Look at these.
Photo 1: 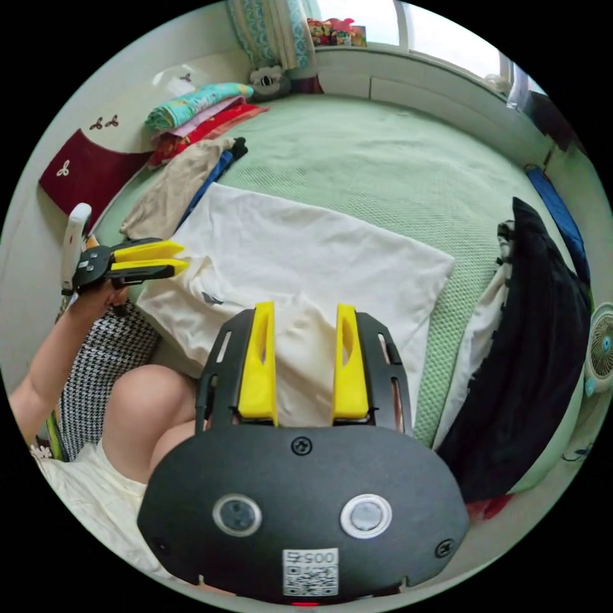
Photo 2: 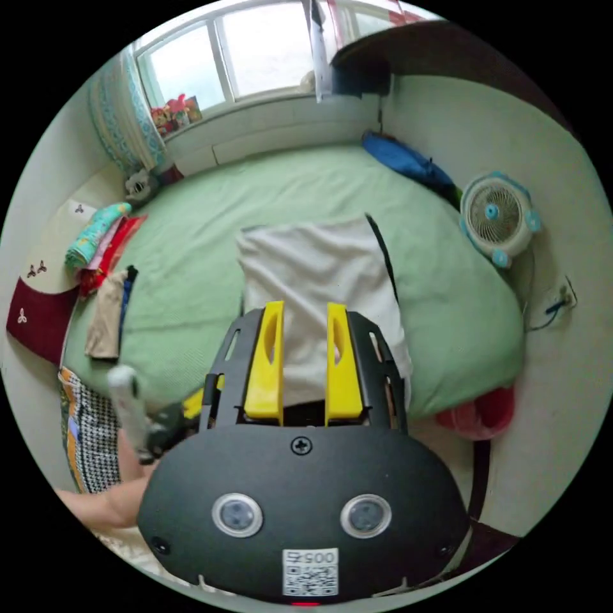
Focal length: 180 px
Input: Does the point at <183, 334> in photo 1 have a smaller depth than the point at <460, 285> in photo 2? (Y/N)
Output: Y
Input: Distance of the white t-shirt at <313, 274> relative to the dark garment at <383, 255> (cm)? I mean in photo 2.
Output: Approx. 12.3cm
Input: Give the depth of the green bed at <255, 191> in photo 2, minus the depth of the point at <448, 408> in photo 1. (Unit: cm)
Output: 49.8cm
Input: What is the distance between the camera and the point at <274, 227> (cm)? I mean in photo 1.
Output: Approx. 25.1cm
